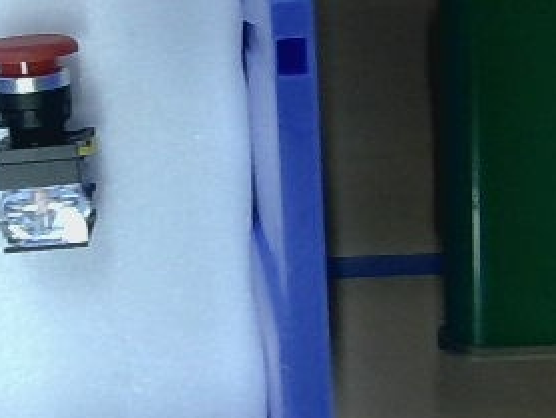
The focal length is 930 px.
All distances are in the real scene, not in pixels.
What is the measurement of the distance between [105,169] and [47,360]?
8.4 centimetres

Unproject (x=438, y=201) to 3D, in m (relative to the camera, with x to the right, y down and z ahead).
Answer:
(0.059, -0.003, 0.355)

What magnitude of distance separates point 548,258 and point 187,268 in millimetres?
136

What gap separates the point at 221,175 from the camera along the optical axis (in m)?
0.367

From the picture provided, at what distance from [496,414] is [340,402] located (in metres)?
0.072

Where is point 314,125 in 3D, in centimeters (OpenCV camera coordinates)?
(1.0, -2.3, 25.8)

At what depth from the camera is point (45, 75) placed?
0.325 meters

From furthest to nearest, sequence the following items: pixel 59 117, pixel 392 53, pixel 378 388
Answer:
pixel 378 388 > pixel 392 53 > pixel 59 117

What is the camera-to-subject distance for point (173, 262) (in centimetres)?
37.4

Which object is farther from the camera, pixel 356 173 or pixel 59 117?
pixel 356 173

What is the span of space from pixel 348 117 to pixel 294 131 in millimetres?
143

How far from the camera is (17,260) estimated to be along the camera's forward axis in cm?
36.9

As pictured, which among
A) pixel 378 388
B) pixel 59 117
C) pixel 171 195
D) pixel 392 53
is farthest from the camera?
pixel 378 388

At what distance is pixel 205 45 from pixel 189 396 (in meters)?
0.145

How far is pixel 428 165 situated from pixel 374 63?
0.166 ft

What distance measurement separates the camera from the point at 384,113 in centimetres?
39.9

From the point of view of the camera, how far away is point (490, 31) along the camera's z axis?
1.069ft

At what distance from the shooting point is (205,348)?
384 millimetres

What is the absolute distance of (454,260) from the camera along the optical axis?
1.148 feet

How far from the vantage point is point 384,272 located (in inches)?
16.38

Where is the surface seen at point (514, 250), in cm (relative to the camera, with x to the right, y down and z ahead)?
(8.5, 1.5, 34.7)

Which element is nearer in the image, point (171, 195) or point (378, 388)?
point (171, 195)
